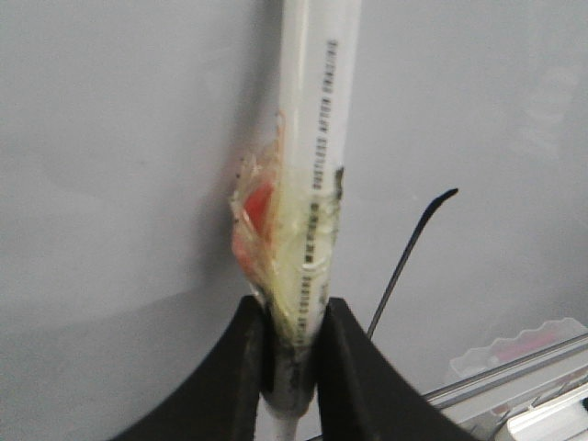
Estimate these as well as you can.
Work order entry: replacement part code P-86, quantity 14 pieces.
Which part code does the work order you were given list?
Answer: P-86
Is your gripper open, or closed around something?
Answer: Closed around something
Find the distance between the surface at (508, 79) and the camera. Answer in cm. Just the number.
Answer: 14.2
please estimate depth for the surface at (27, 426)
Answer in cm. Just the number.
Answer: 13.8
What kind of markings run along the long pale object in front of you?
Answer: A column of small dark marks
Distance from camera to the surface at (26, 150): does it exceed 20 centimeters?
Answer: No
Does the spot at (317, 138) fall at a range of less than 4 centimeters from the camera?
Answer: No
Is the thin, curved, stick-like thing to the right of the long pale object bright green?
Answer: No, the thin curved thing is black.
